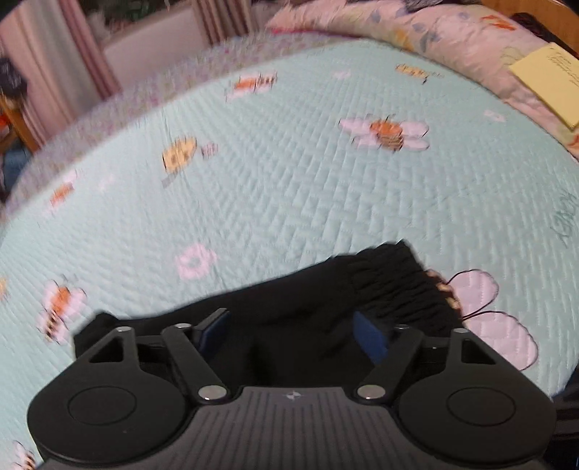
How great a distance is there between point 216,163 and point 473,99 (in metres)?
0.550

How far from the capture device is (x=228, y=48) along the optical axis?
1.017 meters

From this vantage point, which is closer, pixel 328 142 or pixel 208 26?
pixel 328 142

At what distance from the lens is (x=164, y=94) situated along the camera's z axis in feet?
2.423

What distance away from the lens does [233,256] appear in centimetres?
28.9

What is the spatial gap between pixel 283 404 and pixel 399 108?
19.98 inches

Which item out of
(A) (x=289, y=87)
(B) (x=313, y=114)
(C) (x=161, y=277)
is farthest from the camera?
(A) (x=289, y=87)

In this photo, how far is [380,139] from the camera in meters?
0.369

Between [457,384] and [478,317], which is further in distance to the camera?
[478,317]

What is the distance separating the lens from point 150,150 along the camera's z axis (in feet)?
1.581

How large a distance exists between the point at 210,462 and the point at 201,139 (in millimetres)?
511

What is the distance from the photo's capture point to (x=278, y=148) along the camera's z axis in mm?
393

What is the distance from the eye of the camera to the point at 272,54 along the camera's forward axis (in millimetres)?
783

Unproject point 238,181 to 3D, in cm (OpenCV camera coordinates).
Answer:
(-7.8, -9.3, 36.3)

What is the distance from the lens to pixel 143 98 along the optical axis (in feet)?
2.571

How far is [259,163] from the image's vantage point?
37.9 cm

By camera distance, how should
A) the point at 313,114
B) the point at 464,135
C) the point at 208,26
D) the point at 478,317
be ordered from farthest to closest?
1. the point at 208,26
2. the point at 313,114
3. the point at 464,135
4. the point at 478,317

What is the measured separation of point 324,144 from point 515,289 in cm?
32.2

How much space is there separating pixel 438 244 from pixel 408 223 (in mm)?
40

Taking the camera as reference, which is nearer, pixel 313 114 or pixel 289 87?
pixel 313 114

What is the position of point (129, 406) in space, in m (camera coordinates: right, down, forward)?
(-0.040, 0.038, 0.048)

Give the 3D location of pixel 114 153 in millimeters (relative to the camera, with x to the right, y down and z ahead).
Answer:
(-443, -237, 530)

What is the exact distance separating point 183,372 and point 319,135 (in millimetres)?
399
